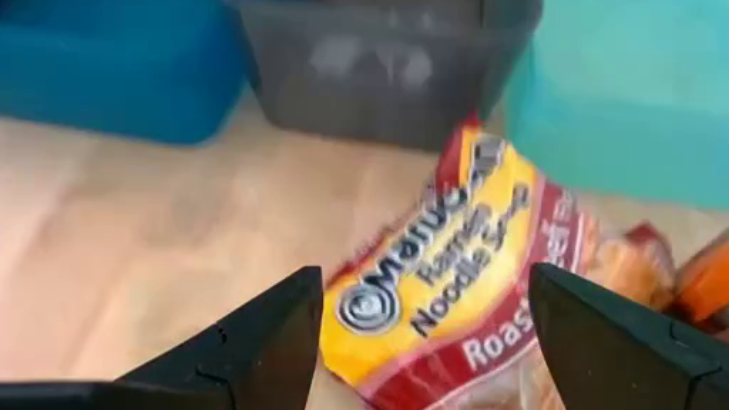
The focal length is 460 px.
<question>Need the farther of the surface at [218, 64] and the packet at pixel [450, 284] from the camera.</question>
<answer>The surface at [218, 64].</answer>
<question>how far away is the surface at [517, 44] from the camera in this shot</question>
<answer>17.7 centimeters.</answer>
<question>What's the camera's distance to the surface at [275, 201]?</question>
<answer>22.3 centimeters.</answer>
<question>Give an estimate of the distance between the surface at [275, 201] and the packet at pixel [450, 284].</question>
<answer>10.1 centimeters.</answer>
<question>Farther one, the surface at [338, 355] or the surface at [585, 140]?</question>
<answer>The surface at [585, 140].</answer>
